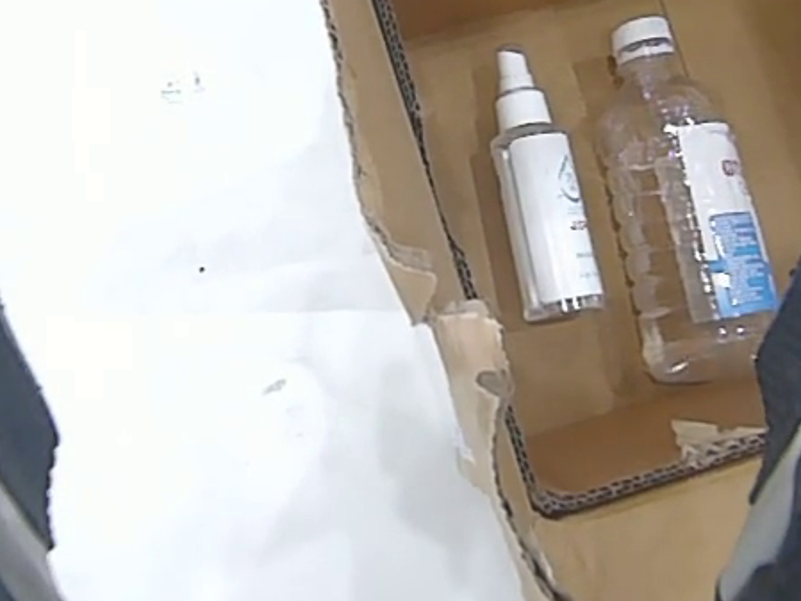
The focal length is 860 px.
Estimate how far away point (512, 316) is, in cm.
43.9
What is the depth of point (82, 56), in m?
0.465
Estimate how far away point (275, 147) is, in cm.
46.0
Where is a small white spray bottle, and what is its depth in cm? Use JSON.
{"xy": [546, 200], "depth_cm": 41.6}
